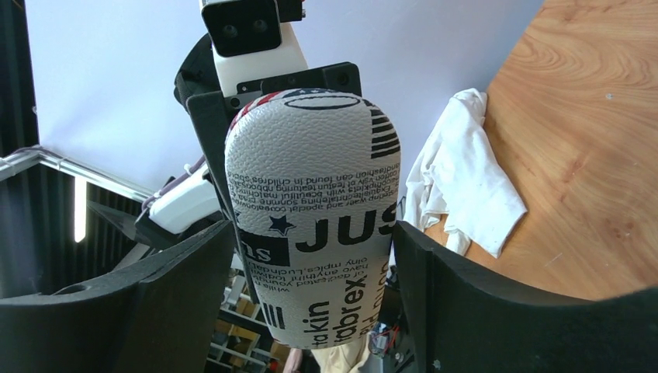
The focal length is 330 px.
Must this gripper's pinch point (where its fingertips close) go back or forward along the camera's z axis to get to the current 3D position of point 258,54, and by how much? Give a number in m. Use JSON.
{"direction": "forward", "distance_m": 0.064}

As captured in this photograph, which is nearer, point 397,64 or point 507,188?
point 507,188

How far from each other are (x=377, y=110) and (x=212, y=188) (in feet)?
1.043

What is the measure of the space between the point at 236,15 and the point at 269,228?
0.135m

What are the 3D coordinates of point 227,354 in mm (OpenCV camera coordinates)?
(-1269, 2198, 4288)

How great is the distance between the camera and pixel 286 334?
167mm

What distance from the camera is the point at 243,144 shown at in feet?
0.338

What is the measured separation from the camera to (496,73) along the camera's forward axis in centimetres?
59.7

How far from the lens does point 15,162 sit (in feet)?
2.670

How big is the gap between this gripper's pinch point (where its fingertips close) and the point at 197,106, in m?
0.105

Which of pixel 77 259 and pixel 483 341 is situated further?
pixel 77 259

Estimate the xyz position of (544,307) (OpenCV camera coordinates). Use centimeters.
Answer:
(3.2, 1.8, 4.8)

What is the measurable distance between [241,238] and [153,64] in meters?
0.761

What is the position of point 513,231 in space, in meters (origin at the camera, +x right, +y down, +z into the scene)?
(0.220, 0.055, 0.389)

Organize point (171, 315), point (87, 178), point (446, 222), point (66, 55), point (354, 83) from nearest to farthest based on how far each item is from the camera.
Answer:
point (171, 315) < point (354, 83) < point (446, 222) < point (66, 55) < point (87, 178)

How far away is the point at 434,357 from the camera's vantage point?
0.094 m

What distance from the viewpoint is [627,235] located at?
261 mm

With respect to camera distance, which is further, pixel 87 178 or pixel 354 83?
pixel 87 178

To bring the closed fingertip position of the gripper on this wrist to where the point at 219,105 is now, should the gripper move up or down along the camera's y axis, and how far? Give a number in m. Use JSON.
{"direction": "up", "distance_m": 0.066}

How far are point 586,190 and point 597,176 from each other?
0.051ft

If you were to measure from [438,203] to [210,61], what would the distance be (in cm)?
43.9

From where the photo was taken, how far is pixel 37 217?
275.5cm

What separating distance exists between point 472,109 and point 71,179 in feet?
11.428

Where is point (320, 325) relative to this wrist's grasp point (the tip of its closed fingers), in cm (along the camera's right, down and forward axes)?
(0.4, 4.8, 1.0)

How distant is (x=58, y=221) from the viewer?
298.3cm

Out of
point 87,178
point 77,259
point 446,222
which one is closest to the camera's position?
point 446,222

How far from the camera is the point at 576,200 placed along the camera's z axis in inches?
12.57
